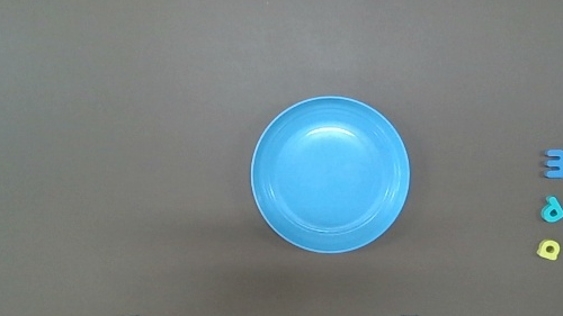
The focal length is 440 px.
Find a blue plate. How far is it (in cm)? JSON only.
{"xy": [330, 164], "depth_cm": 56.0}
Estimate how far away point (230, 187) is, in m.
0.57
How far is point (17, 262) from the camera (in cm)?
58.1
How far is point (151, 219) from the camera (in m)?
0.57
